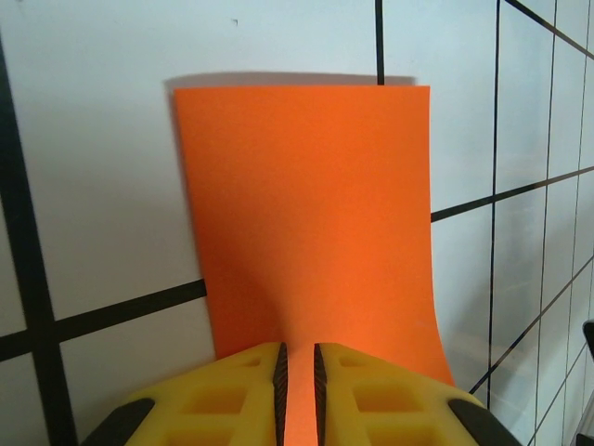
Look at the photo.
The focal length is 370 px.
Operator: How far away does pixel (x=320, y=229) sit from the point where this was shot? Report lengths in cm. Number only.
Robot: 10.0
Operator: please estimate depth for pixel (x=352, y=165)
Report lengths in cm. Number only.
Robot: 10.7
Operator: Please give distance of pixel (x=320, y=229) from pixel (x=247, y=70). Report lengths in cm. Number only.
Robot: 4.4
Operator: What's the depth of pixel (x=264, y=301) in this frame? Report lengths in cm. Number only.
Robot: 9.0
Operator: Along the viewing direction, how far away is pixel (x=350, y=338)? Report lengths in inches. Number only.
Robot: 4.4
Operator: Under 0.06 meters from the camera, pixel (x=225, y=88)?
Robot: No
